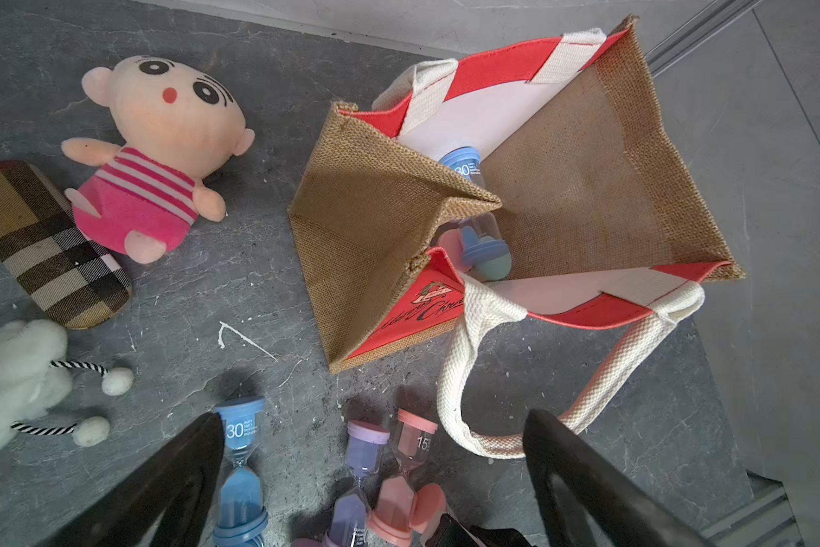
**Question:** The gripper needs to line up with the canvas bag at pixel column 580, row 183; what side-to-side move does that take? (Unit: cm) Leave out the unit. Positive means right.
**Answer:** 18.4

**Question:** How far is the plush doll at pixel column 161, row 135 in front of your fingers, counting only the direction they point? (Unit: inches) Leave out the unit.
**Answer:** 8.8

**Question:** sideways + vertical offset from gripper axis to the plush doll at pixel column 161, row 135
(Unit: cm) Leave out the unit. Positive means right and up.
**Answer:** -18.3, 5.5

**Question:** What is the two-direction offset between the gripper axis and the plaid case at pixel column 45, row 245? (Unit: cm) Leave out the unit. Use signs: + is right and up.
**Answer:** -27.9, -2.3

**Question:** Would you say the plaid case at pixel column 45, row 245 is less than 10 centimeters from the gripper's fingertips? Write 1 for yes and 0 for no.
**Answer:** 0

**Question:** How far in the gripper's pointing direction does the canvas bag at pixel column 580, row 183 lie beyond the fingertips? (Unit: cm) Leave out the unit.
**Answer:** 21.2

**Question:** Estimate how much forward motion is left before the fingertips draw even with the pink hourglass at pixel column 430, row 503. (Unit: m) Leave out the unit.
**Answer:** 0.108

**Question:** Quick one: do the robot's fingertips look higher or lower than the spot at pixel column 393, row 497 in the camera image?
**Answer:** higher

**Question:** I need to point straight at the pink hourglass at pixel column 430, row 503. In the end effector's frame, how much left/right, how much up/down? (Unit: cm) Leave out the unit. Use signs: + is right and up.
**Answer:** 5.6, -25.3

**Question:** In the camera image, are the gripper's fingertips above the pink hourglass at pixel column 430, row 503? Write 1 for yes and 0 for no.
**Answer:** 1

